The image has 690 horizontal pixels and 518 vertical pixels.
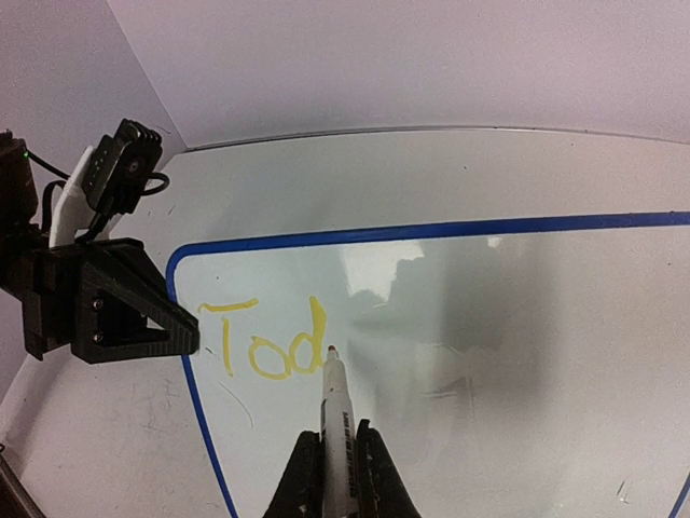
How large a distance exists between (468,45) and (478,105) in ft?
0.335

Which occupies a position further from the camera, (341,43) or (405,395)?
(341,43)

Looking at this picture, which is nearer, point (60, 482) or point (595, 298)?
point (595, 298)

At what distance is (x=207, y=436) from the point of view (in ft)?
0.663

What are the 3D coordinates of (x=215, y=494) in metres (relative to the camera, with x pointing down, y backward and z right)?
(0.211, -0.276, -0.110)

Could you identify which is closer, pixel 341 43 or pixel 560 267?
pixel 560 267

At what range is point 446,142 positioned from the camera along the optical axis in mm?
516

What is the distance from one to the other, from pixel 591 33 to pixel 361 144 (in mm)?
398

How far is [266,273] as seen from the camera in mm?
167

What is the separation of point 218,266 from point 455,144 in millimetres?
440

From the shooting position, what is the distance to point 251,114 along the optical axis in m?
0.710

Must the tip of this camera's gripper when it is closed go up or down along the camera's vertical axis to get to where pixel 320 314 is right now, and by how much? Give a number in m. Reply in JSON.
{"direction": "up", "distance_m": 0.027}

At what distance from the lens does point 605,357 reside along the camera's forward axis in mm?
132

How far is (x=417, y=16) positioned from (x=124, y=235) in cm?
62.5

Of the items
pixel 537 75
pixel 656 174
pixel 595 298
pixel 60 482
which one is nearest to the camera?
pixel 595 298

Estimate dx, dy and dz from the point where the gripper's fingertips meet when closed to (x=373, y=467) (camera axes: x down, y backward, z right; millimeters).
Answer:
(-6, 22, 6)

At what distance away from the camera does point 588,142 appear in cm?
43.3

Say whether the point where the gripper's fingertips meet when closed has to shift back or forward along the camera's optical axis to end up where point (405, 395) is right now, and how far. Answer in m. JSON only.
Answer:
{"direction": "forward", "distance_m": 0.066}

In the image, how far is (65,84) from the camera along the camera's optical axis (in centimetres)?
53.3

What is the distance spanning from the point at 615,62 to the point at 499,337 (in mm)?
512

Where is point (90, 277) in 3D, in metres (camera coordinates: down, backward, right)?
(0.010, -0.175, -0.137)

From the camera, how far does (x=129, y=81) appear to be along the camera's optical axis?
2.220ft

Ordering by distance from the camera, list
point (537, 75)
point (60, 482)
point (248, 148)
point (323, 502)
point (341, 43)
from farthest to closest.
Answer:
point (248, 148)
point (341, 43)
point (537, 75)
point (60, 482)
point (323, 502)

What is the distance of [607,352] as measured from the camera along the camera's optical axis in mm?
131

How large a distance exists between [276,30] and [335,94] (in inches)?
6.11

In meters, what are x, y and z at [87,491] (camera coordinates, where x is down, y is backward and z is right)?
(0.262, -0.297, -0.282)

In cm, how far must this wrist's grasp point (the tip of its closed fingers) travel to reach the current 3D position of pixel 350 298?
7.1
